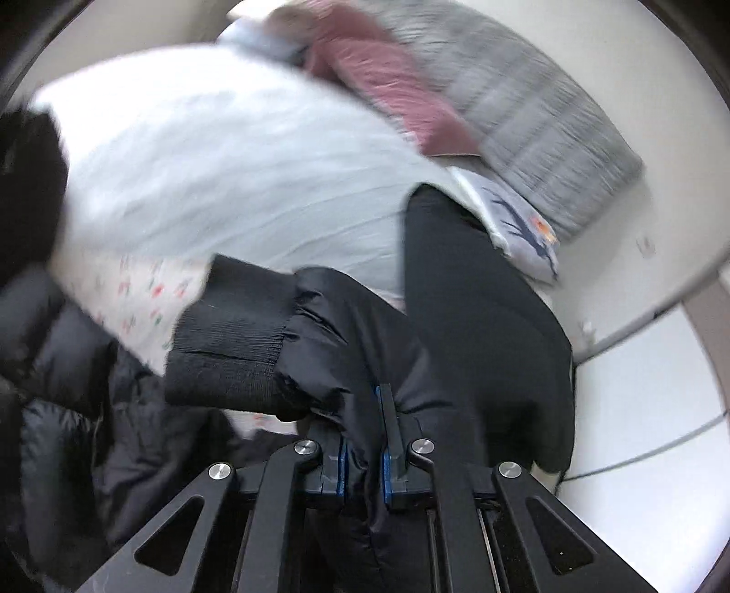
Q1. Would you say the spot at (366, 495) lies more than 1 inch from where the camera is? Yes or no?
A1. yes

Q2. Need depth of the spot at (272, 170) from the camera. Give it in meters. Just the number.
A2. 0.302

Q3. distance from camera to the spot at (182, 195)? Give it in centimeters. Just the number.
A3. 22.7

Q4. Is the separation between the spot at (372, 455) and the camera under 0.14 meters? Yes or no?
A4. yes

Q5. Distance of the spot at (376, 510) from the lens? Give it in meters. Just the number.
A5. 0.074

